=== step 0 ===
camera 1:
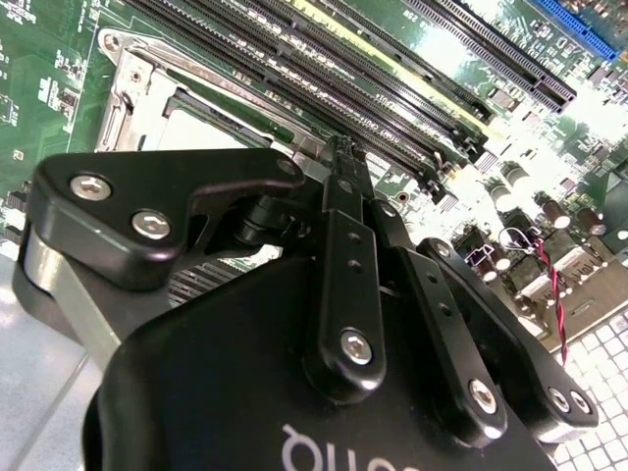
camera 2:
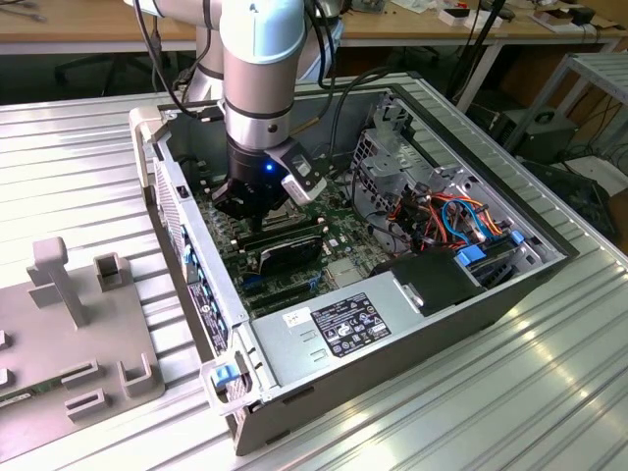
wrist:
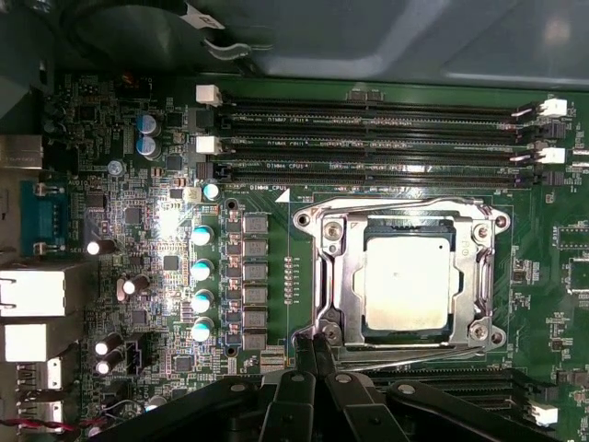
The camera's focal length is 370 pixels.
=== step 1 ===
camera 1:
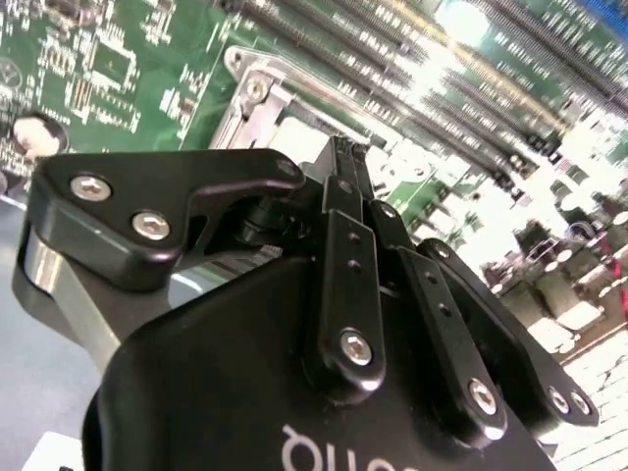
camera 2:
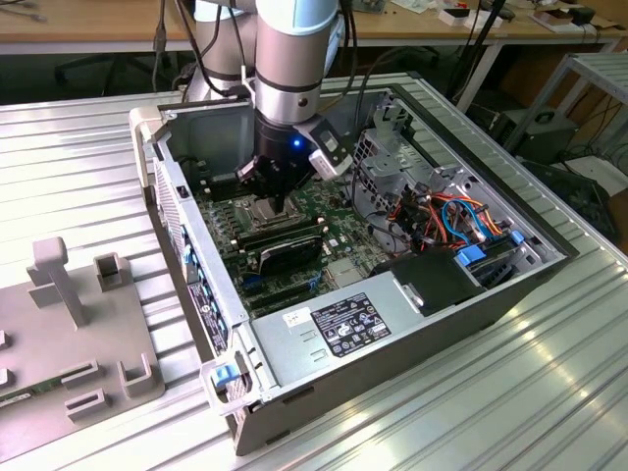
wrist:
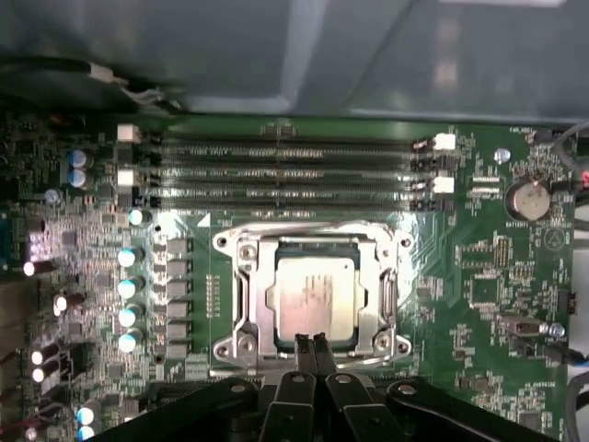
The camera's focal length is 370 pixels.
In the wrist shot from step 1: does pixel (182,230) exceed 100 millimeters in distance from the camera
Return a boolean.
true

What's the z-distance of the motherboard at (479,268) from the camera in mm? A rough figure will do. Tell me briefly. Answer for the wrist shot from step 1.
Approximately 198 millimeters.

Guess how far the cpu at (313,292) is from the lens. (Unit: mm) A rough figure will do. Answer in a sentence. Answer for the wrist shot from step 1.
It's roughly 183 millimeters from the lens.

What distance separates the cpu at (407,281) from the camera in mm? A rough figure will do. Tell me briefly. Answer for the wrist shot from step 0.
165 millimeters or so.

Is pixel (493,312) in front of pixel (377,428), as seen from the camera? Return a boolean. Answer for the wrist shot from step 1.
false

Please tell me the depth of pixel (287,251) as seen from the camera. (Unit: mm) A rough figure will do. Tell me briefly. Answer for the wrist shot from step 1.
185 millimeters or so.

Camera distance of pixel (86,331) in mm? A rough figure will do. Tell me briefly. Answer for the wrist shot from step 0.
Estimated at 163 millimeters.

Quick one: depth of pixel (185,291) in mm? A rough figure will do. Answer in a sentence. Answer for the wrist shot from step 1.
I'd estimate 180 millimeters.

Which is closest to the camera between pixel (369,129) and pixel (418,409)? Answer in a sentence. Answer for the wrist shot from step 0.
Pixel (418,409) is closer.

